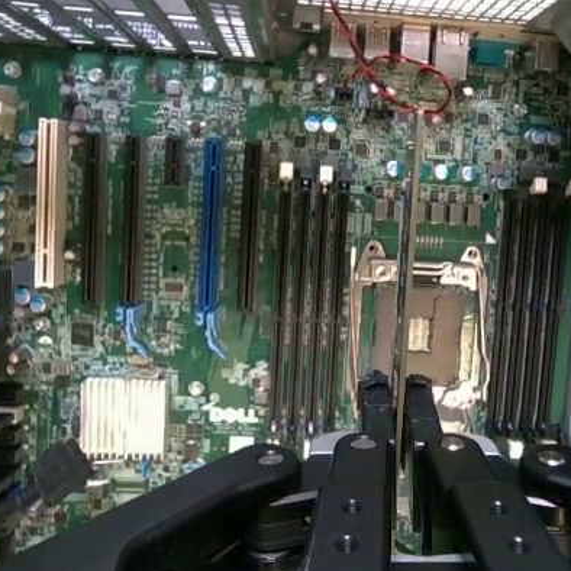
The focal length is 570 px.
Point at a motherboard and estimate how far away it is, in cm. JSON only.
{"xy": [194, 215], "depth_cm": 30.7}
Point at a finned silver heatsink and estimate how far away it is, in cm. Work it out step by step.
Location: (123, 410)
Endpoints: (81, 418), (165, 418)
Span in pixels = 165 - 81 = 84 px
True span ≈ 4.3 cm
Depth = focal length · true span / span in pixels = 570 · 4.3 / 84 = 29.2 cm
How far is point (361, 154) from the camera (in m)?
0.311
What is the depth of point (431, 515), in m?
0.103
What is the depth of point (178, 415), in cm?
31.4
